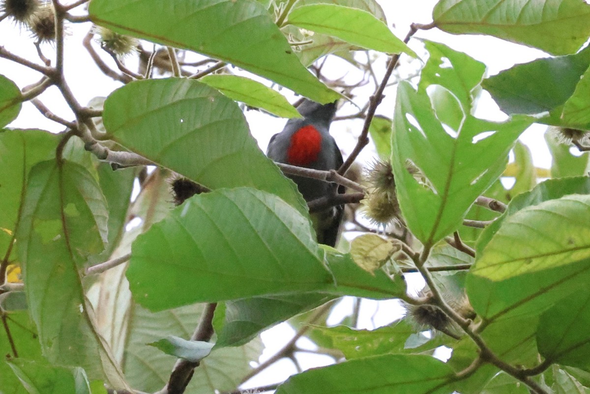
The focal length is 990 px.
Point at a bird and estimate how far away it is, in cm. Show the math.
Position in the image: (312, 155)
Edges: (301, 103), (330, 245)
Apparent span = √((330 − 301)² + (245 − 103)²) = 145 px
Actual span ≈ 14.7 cm
Distance = focal length × actual span ÷ apparent span = 990 × 14.7 ÷ 145 = 100.4 cm
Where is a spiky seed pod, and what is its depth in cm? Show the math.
Position in the image: (117, 42)
Edges: (95, 32), (137, 50)
Apparent span = √((137 − 95)² + (50 − 32)²) = 46 px
Actual span ≈ 3.1 cm
Distance = focal length × actual span ÷ apparent span = 990 × 3.1 ÷ 46 = 66.7 cm
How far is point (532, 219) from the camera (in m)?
0.456
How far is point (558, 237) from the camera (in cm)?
45.9
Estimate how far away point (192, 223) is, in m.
0.462
